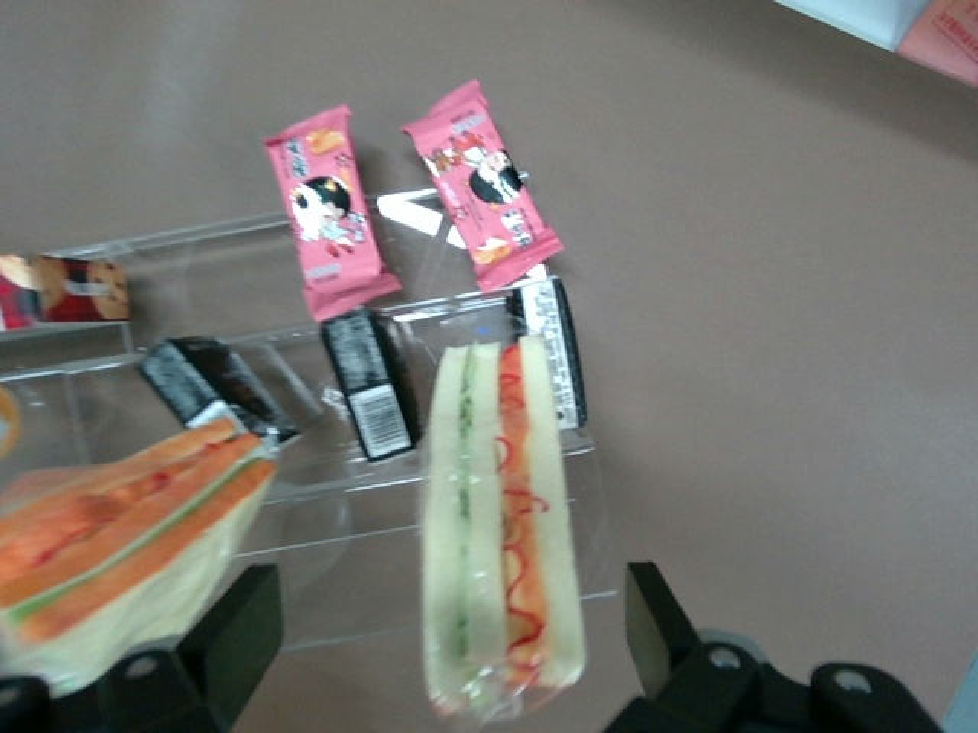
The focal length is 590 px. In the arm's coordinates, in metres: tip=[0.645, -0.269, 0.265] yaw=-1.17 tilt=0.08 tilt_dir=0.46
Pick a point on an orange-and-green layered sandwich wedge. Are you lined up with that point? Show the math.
Orange-and-green layered sandwich wedge: at (124, 521)
Going straight down, the gripper lands at: (470, 507)
Gap right in the image ≈ -0.125 m
Gap up in the image ≈ -0.002 m
Image right, in the arm's axes = (cos(yaw), sin(yaw)) = (cos(-1.17), sin(-1.17)) = (0.390, -0.921)
Image up, in the arm's axes = (-sin(yaw), cos(yaw)) = (0.921, 0.390)
Move = gap right * image right + gap up * image up = -0.125 * (0.390, -0.921) + (-0.002) * (0.921, 0.390) = (-0.051, 0.114) m
New position = tip + move = (0.645, -0.269) + (-0.051, 0.114) = (0.594, -0.155) m
Length of the move = sqrt((-0.051)^2 + 0.114^2) = 0.125 m
Lined up (within 0.02 m)? 0.125 >= 0.02, so no
